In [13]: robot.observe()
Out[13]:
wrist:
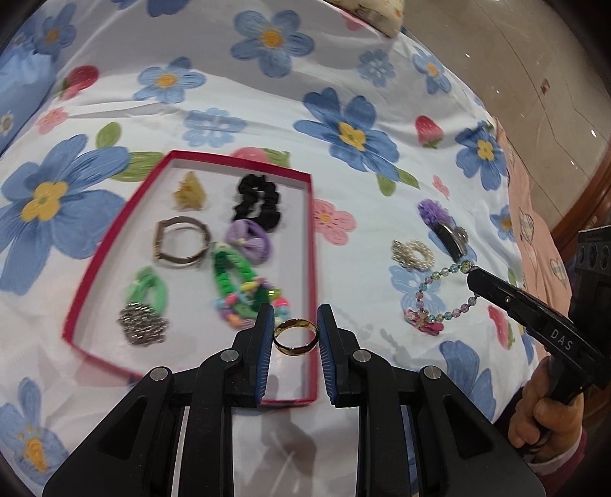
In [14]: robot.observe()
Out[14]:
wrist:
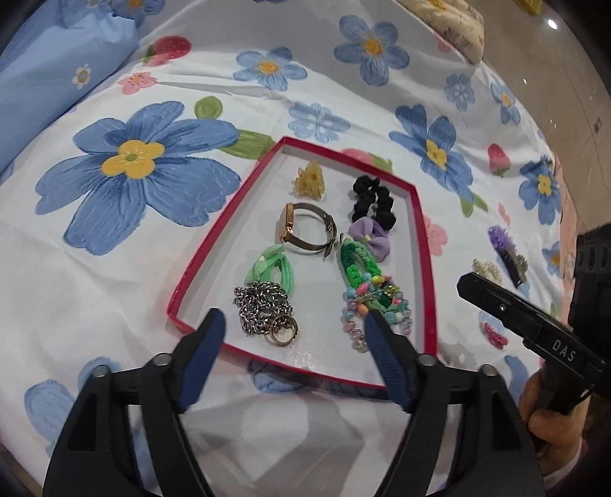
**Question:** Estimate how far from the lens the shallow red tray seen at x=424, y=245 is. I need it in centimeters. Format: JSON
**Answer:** {"answer_cm": 24.5}

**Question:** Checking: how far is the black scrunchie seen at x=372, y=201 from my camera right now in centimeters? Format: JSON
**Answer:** {"answer_cm": 27.8}

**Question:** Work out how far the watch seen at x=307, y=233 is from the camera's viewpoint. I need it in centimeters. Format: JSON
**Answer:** {"answer_cm": 24.3}

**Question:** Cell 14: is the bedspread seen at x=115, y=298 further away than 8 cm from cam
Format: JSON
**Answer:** {"answer": true}

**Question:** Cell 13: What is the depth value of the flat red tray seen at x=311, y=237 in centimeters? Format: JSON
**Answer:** {"answer_cm": 25.3}

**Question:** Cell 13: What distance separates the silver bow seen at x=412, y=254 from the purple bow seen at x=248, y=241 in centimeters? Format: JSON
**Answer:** {"answer_cm": 24.4}

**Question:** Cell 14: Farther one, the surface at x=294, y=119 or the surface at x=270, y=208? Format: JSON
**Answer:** {"answer": "surface at x=294, y=119"}

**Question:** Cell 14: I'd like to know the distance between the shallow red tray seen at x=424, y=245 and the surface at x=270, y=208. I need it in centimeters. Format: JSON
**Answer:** {"answer_cm": 18.1}

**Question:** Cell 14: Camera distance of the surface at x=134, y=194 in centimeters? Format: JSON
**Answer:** {"answer_cm": 20.1}

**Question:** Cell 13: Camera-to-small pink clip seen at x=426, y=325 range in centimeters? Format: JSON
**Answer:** {"answer_cm": 25.0}

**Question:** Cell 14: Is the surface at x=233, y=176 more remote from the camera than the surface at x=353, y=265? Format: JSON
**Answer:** {"answer": true}

